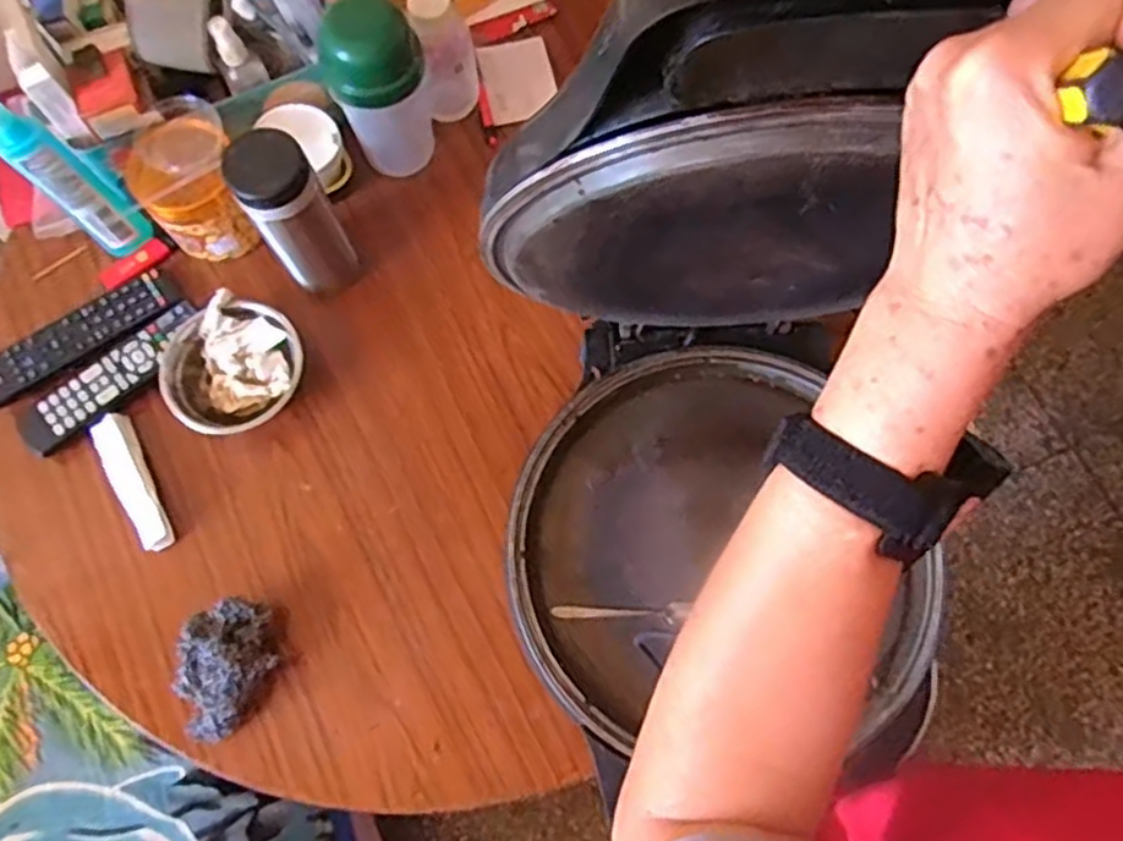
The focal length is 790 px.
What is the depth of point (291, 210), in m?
0.675
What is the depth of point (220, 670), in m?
0.633
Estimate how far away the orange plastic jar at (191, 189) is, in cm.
75.5
